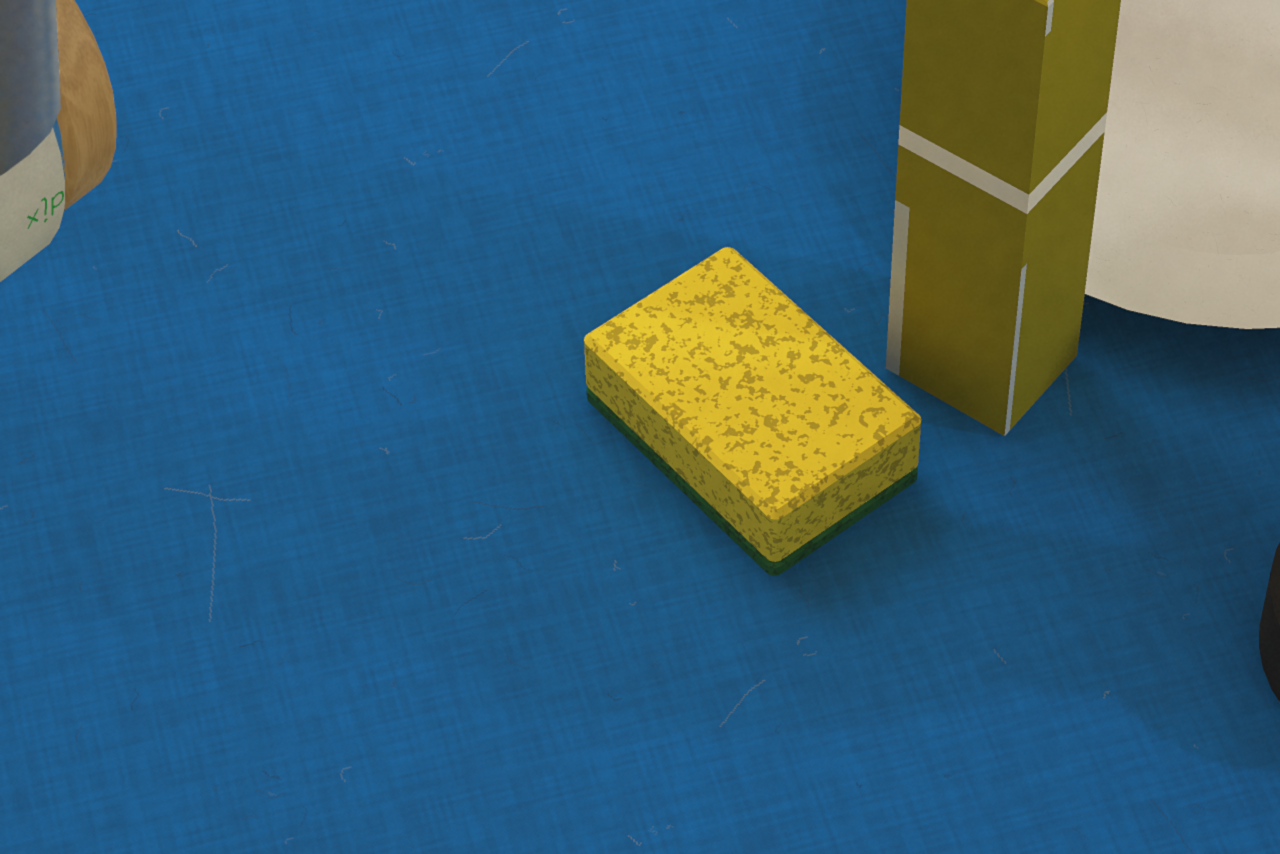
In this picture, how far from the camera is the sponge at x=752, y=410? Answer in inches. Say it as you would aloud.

forty inches

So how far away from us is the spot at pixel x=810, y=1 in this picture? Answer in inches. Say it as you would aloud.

forty-six inches

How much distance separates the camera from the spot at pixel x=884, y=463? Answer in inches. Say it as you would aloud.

forty inches

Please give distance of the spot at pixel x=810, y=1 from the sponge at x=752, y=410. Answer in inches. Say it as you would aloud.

eight inches

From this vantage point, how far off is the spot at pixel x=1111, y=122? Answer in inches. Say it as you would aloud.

forty-four inches

